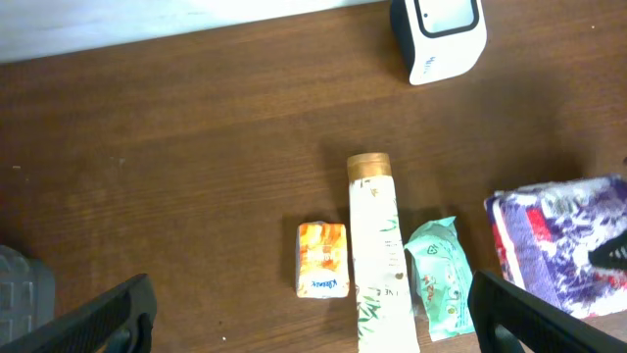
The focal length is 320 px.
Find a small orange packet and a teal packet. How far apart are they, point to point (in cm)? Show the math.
Small orange packet: at (323, 282), depth: about 33.3 cm
Teal packet: at (441, 269), depth: about 31.3 cm
Gap across the image: about 11.7 cm
Depth gap = 33.3 - 31.3 = 2.0 cm
Total distance = sqrt(gap across the image^2 + depth gap^2) = sqrt(11.7^2 + 2.0^2) = 11.9 cm
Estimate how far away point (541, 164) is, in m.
0.396
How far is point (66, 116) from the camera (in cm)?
40.4
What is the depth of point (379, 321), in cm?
31.1
